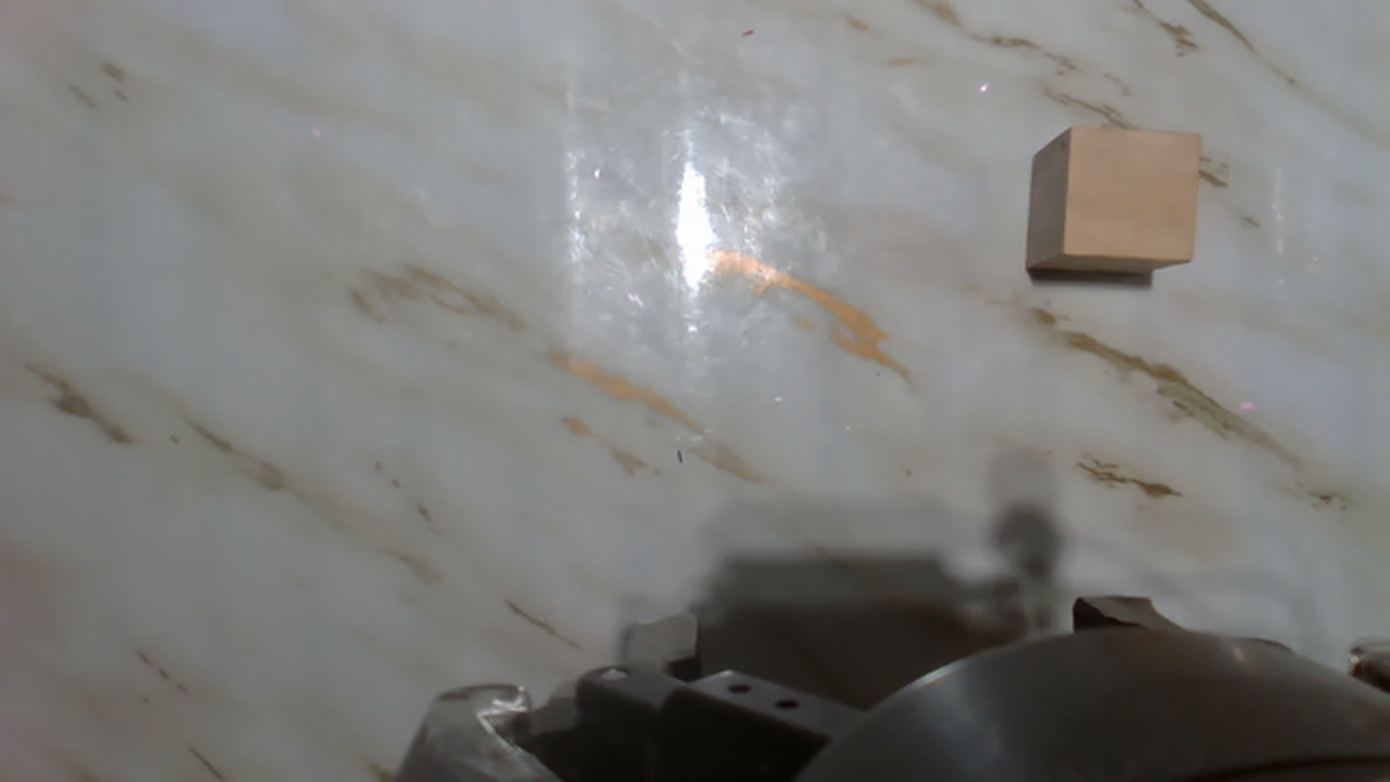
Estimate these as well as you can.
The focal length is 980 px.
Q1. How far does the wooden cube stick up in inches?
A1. I'd say 2 inches.

